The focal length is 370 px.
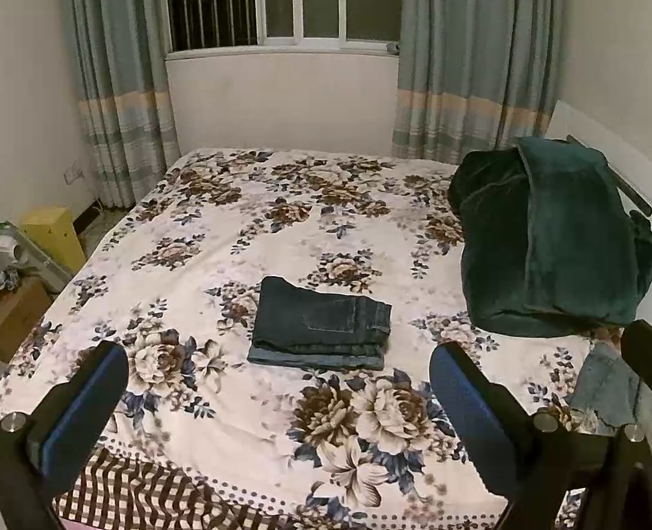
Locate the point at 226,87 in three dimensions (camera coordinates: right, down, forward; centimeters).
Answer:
(-51.6, -94.8, 175.1)

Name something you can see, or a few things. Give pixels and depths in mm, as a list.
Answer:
- floral bedspread [214,224]: 1232 mm

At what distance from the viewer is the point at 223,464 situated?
0.62m

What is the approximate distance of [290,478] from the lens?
0.62 metres

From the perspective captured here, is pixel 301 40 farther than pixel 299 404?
Yes

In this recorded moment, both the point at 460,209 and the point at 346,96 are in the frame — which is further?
the point at 346,96

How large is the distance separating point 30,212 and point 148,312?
1.33 meters

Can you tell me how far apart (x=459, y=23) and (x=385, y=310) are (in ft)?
4.64

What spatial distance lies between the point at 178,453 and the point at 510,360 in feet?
2.67

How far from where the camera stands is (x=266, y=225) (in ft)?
4.06

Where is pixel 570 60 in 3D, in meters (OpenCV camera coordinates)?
(1.272, -0.957, 1.318)

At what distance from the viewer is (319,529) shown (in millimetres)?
542

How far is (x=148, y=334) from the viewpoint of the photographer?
0.84 meters

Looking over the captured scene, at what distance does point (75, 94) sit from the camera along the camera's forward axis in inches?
65.48

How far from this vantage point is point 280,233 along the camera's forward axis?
1.21 meters

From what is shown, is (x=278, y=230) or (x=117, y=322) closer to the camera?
(x=117, y=322)

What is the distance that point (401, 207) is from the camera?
135.3 cm

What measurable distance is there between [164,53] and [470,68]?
1.63m
